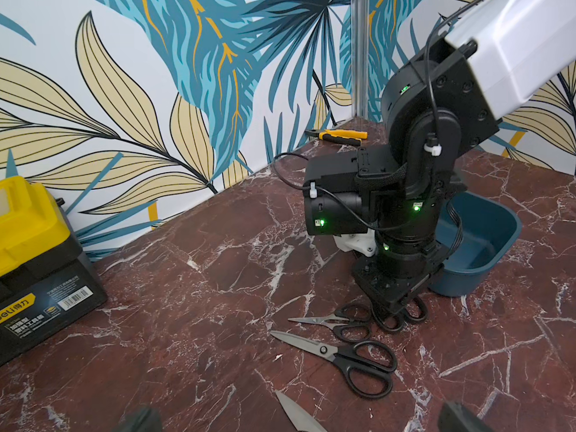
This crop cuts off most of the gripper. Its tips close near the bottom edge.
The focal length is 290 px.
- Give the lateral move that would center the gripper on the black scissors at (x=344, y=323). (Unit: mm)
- Right by 63 mm.
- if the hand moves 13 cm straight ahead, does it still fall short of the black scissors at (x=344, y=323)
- Yes.
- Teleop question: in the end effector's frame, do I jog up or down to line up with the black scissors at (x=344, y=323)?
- Down.
